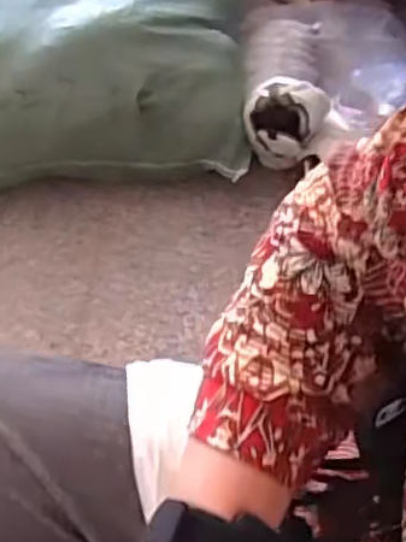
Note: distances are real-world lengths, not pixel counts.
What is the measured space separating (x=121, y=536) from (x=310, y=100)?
2.745 feet

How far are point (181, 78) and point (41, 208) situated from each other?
34.4 cm

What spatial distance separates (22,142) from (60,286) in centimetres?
24.4

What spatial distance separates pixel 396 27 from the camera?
4.736ft

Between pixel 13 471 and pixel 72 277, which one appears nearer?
pixel 13 471

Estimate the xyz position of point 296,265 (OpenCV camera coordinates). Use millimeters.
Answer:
(44, -4, 332)

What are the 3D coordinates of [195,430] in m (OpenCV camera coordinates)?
(-0.004, 0.075, 0.330)

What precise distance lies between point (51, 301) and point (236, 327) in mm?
776

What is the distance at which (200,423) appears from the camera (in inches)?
12.94

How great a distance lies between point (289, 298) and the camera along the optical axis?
32.7 cm

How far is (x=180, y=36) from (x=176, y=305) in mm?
453

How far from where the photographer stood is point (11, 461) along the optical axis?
17.86 inches

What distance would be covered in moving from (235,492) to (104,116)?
840mm

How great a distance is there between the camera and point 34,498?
1.492ft

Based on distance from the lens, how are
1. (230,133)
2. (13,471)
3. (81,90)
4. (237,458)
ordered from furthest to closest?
1. (230,133)
2. (81,90)
3. (13,471)
4. (237,458)

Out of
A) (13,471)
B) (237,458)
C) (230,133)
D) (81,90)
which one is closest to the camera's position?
(237,458)

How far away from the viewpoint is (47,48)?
1.028m

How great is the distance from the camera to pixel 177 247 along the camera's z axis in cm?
113.8

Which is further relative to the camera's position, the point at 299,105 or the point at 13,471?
the point at 299,105

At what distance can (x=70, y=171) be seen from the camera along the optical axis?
3.674ft

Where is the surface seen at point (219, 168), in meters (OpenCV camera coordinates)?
(0.029, -0.180, 1.159)

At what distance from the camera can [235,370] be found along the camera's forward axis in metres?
0.323

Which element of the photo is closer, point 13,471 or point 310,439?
point 310,439
